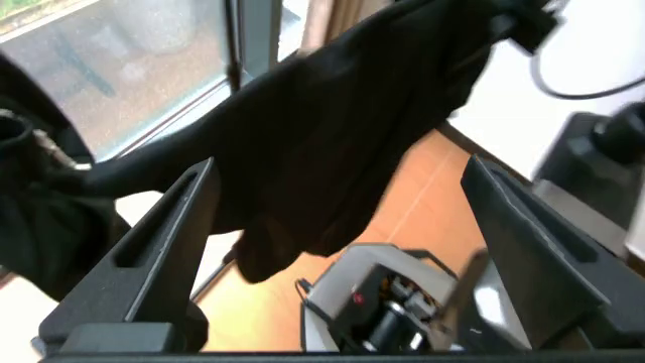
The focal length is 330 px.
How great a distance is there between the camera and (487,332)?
0.43m

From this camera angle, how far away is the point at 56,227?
0.27 metres

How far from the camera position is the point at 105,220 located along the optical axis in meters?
0.32

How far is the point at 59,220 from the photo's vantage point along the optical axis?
272 mm

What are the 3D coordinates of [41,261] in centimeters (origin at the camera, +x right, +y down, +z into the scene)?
(-21.1, 6.0, 24.6)

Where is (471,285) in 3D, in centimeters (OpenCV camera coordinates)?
(22.2, 15.1, 47.4)

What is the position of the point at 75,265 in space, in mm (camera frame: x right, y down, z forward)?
(-205, 70, 273)

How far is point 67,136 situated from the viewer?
18.66 inches

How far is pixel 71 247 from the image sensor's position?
0.893 ft

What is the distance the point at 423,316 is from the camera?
108.2 cm

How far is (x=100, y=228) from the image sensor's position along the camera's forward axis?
12.19 inches

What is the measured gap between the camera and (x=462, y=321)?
436mm
